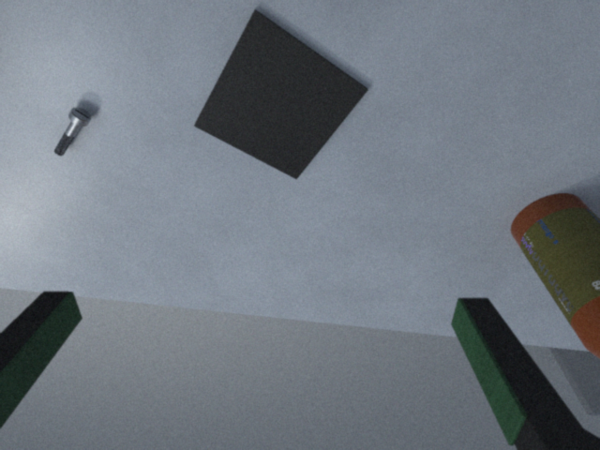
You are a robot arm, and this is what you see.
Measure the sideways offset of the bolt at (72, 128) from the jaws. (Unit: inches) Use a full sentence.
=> Measured sideways from the fingers, the position of the bolt at (72, 128) is 4.2 inches to the left.
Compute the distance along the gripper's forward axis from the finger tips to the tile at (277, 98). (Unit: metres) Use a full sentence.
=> The axial distance from the jaws to the tile at (277, 98) is 0.114 metres.
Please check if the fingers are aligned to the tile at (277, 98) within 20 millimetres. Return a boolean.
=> false
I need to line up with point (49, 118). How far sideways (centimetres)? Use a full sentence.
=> The off-center distance of point (49, 118) from the gripper centerline is 12.2 centimetres to the left.
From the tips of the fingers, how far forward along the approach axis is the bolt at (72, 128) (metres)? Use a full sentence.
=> The remaining forward travel before the fingers are even with the bolt at (72, 128) is 0.108 metres.
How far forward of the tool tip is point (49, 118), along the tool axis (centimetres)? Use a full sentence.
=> Measured along the approach axis, the fingertips are short of point (49, 118) by 11.3 centimetres.
